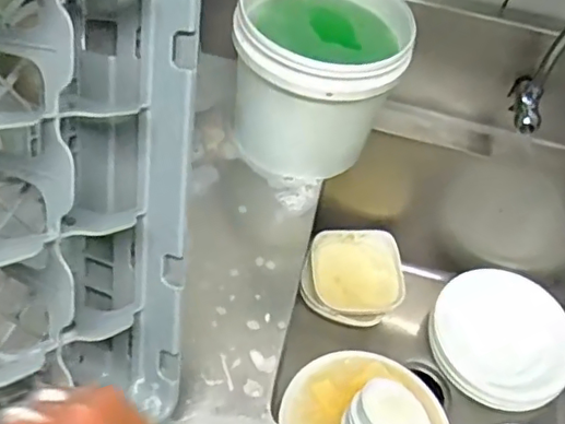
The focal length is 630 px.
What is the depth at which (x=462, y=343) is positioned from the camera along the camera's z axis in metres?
1.06

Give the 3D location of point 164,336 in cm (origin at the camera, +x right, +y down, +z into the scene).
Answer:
(-10.8, 11.3, 57.3)

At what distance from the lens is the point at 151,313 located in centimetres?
57.4

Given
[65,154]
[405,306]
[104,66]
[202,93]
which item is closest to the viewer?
[65,154]

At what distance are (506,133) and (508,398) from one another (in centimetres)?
42.4

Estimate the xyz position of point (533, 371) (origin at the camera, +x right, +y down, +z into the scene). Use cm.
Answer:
(41.3, 26.2, 106.1)

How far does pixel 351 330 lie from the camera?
1.10m

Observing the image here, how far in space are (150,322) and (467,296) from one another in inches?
26.76

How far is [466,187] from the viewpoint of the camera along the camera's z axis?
1055 mm

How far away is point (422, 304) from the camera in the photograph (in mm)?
1202

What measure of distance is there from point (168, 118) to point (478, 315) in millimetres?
754

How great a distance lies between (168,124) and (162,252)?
115 millimetres

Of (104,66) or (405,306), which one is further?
(405,306)

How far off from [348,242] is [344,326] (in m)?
0.15

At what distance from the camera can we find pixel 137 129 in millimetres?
535

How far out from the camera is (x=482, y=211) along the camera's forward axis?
3.519 feet

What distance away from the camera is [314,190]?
2.858 ft

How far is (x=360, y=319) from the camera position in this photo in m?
1.07

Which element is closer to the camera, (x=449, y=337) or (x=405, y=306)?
(x=449, y=337)

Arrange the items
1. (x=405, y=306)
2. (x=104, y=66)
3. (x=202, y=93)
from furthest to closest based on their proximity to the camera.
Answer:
1. (x=405, y=306)
2. (x=202, y=93)
3. (x=104, y=66)

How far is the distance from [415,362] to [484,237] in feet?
0.82

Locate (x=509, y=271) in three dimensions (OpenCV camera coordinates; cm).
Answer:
(40.0, 10.5, 113.4)

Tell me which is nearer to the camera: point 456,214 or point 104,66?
point 104,66
